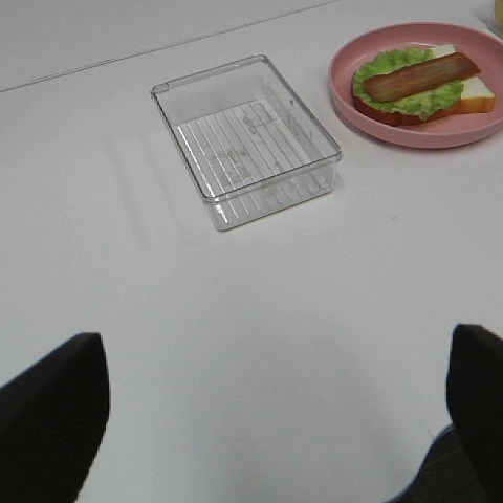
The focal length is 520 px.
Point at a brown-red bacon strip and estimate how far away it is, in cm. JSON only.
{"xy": [408, 81], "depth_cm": 55.5}
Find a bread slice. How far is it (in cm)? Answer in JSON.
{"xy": [478, 99], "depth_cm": 54.3}
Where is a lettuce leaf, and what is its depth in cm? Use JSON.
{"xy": [424, 104], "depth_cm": 53.6}
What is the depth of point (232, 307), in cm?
42.2
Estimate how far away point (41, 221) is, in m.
0.500
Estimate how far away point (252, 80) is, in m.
0.587
